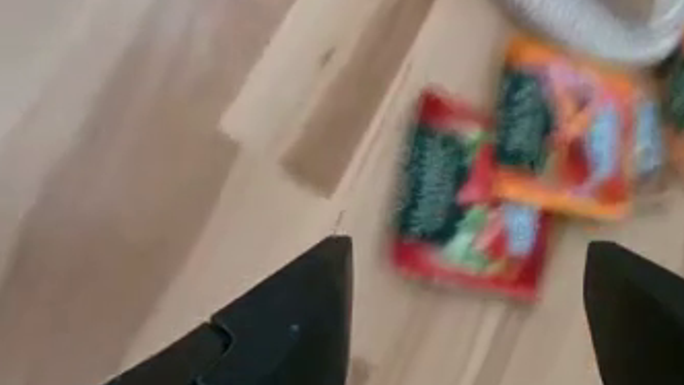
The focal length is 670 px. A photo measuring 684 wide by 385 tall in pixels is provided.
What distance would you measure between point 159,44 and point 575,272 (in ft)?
0.622

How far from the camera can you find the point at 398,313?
0.235 metres

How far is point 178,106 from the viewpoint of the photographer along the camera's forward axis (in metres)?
0.199

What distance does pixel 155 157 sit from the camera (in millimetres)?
196

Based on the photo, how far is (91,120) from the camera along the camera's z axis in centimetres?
18.8

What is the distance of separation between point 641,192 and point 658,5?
0.089 meters

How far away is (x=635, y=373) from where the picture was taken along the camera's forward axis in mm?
85

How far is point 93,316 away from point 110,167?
4.0cm

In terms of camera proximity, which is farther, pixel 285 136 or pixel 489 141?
pixel 489 141

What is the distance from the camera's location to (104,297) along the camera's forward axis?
18.9 cm

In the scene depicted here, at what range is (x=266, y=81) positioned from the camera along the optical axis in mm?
212

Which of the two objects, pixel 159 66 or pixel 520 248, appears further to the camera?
pixel 520 248

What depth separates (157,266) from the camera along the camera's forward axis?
0.642 feet

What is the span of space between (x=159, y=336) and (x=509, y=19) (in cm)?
17.5

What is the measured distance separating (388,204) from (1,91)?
0.120m

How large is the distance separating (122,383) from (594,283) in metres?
0.068

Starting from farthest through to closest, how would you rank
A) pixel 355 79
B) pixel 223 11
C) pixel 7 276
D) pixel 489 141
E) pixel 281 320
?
pixel 489 141 → pixel 355 79 → pixel 223 11 → pixel 7 276 → pixel 281 320

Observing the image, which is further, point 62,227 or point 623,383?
point 62,227

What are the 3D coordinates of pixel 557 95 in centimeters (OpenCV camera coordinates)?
(8.9, -4.0, 26.6)

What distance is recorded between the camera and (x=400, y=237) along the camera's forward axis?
0.233 metres

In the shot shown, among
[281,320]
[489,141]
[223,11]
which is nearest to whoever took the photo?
[281,320]

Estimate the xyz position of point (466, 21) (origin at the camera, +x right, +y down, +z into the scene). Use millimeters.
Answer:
(48, -66, 251)

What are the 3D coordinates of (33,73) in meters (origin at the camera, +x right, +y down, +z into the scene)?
(-0.079, -0.031, 0.181)
